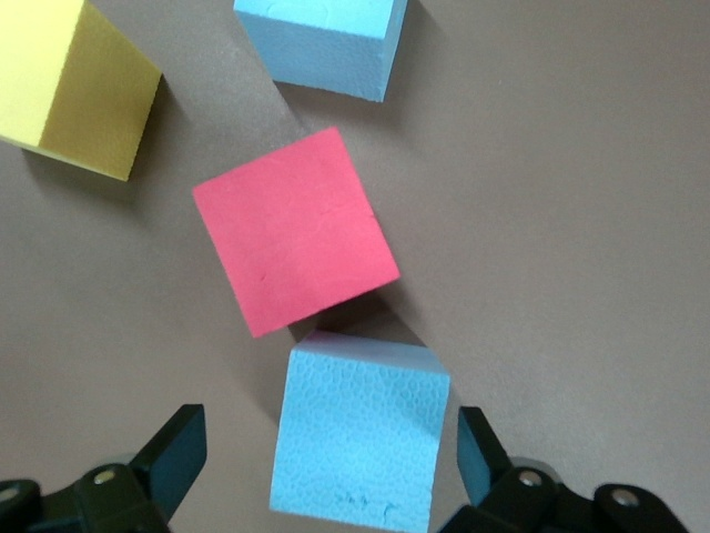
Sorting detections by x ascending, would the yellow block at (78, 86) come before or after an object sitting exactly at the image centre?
Before
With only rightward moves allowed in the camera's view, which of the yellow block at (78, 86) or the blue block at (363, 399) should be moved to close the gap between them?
The yellow block
